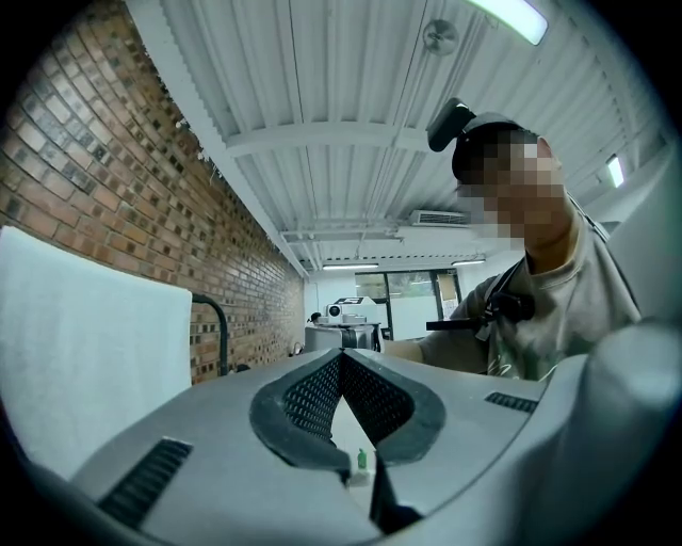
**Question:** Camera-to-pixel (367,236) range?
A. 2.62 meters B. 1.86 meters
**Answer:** A

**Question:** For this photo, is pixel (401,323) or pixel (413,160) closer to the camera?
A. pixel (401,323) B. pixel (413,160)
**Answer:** B

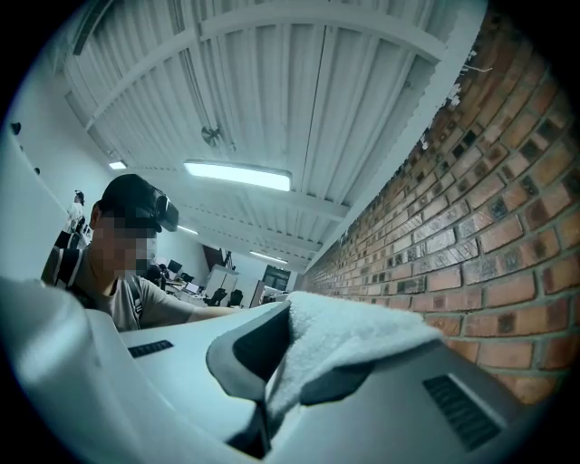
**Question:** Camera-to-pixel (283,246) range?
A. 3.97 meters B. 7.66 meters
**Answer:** A

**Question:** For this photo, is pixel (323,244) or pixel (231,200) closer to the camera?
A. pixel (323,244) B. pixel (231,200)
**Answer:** B

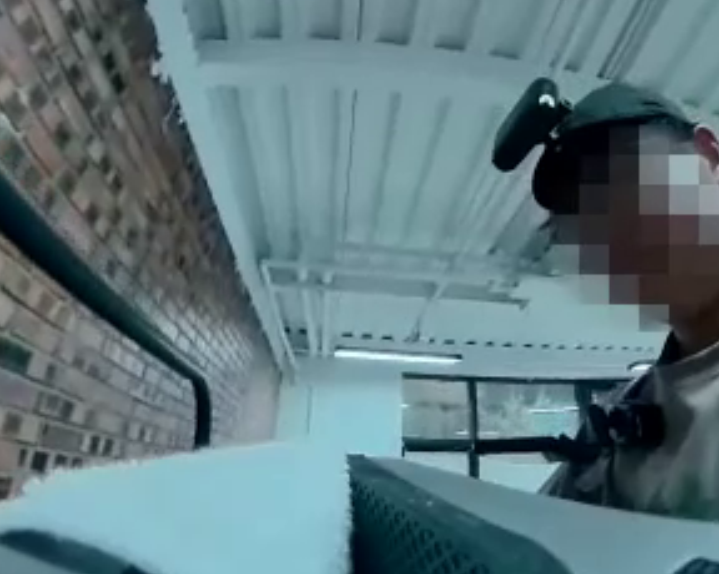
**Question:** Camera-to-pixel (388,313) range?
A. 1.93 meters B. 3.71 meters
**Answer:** B

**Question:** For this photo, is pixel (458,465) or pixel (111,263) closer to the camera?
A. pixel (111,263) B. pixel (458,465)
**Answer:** A

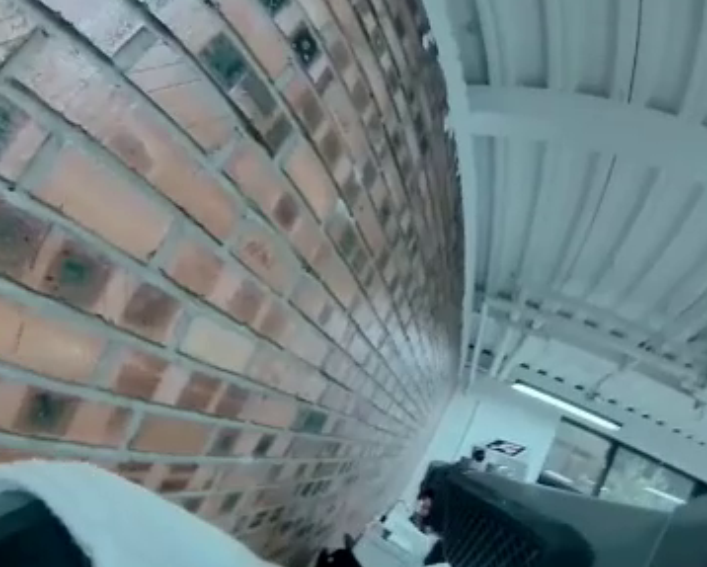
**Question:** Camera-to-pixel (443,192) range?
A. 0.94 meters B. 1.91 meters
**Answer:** A

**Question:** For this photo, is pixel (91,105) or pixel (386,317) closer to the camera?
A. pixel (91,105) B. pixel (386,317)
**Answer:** A

